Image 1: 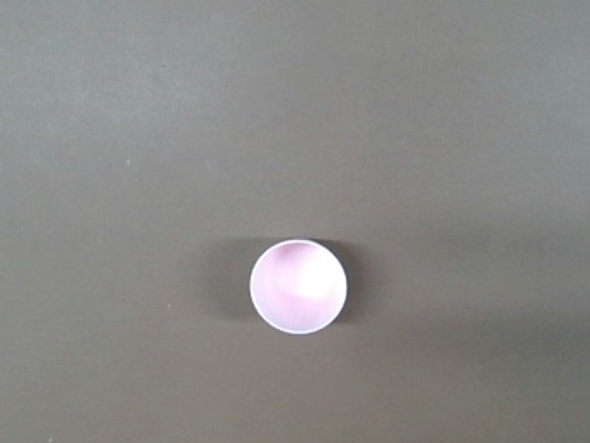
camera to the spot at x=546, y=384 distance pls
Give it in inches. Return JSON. {"estimate_in": 24.2}
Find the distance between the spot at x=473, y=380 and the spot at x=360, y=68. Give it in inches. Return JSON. {"estimate_in": 12.0}
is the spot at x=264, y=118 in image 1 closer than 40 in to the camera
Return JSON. {"estimate": true}
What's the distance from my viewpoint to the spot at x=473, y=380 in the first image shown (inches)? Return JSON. {"estimate_in": 24.3}
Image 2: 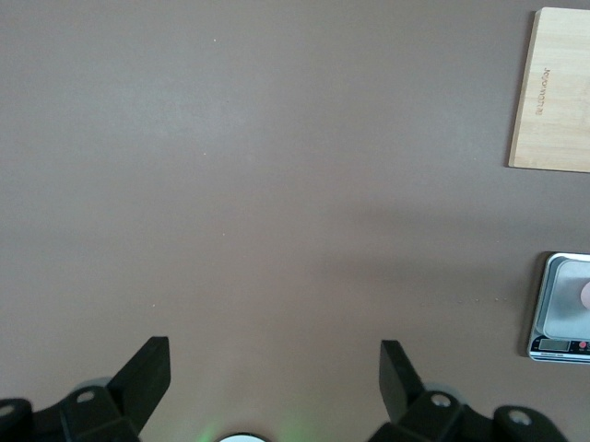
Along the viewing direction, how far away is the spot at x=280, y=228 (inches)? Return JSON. {"estimate_in": 24.1}
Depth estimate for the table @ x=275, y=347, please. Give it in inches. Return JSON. {"estimate_in": 25.7}
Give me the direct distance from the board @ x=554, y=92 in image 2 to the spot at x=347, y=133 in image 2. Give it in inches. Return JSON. {"estimate_in": 13.1}
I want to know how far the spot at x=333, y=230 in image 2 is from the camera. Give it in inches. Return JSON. {"estimate_in": 24.1}
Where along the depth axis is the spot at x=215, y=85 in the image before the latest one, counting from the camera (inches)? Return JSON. {"estimate_in": 23.2}
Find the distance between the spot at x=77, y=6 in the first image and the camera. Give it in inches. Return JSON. {"estimate_in": 23.0}
